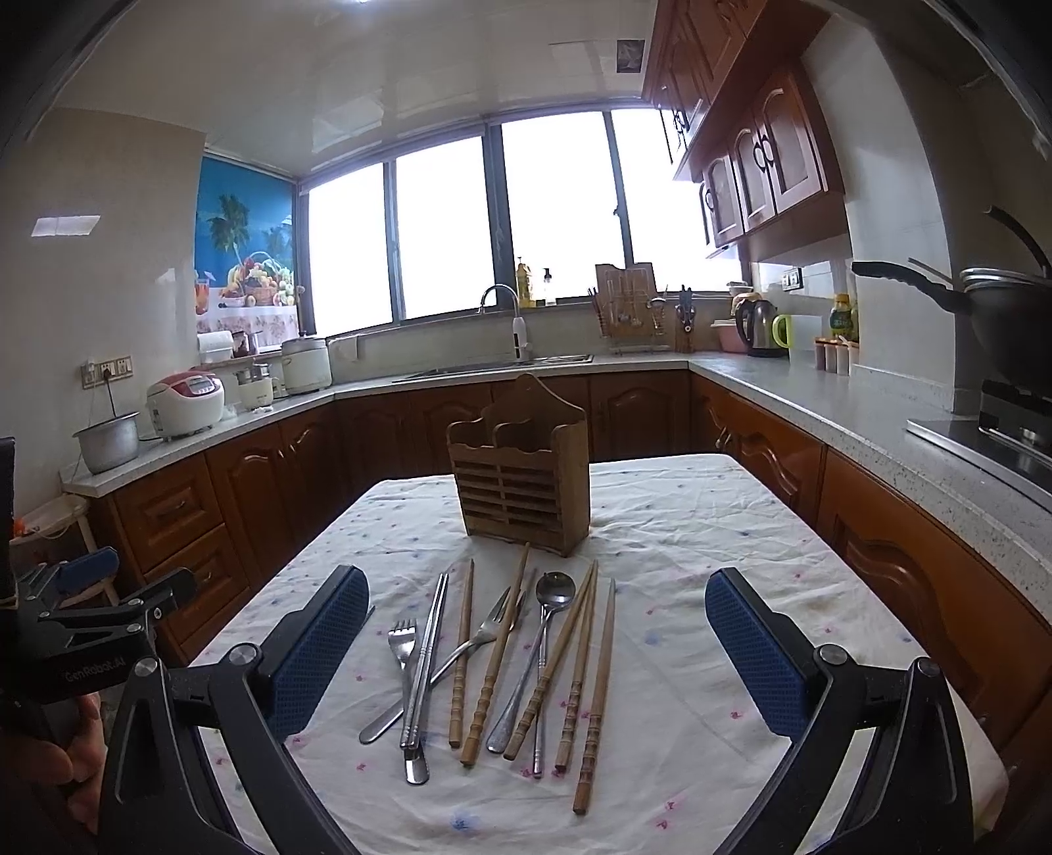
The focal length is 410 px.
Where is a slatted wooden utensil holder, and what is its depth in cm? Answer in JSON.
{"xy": [520, 461], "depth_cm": 41.9}
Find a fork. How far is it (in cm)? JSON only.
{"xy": [487, 631], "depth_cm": 31.5}
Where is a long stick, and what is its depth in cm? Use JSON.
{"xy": [469, 755], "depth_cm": 19.4}
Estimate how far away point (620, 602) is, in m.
0.337
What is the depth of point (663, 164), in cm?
173.2
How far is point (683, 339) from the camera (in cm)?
166.1
